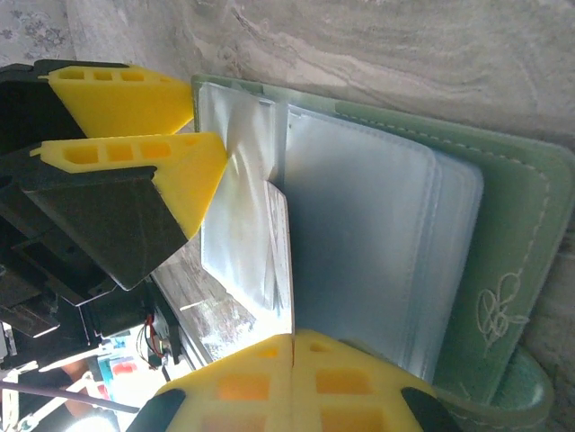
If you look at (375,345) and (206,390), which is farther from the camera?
(375,345)

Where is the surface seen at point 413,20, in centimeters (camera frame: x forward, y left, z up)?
(7.6, -2.7, 4.3)

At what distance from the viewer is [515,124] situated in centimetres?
6.5

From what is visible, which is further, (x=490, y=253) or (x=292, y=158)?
(x=292, y=158)

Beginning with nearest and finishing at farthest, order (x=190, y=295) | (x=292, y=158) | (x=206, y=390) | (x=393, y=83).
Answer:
(x=206, y=390)
(x=393, y=83)
(x=292, y=158)
(x=190, y=295)

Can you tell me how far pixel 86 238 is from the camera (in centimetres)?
11.7

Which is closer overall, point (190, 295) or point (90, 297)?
point (90, 297)

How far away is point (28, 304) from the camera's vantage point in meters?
0.125

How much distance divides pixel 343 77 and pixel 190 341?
0.310 metres

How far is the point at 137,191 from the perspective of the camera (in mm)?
115

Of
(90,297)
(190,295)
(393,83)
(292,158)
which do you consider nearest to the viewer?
(393,83)

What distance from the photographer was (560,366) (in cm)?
6.8

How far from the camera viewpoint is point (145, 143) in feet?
0.414

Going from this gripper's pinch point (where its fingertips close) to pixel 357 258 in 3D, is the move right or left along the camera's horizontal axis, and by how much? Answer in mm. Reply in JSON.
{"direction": "right", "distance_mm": 18}

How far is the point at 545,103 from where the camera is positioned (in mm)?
60

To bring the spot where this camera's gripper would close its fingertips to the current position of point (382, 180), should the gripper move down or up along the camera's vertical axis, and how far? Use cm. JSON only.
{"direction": "up", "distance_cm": 4.4}

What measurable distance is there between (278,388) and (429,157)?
0.183ft

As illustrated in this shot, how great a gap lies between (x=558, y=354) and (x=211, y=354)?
0.848 feet

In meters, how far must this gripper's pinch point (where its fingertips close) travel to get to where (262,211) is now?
0.057

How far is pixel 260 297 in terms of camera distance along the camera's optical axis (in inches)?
5.88

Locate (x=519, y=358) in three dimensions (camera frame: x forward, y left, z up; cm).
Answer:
(7.2, -4.8, -3.0)

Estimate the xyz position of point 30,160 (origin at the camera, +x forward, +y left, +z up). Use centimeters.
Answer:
(11.0, 8.1, 1.8)

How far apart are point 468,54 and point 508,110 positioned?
0.014 meters

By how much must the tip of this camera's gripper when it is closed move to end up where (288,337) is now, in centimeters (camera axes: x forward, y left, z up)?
(-0.7, 0.1, 0.6)

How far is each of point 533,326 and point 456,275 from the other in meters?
0.017

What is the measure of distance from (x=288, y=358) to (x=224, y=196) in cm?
9.6

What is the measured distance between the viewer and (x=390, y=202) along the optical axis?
86 millimetres
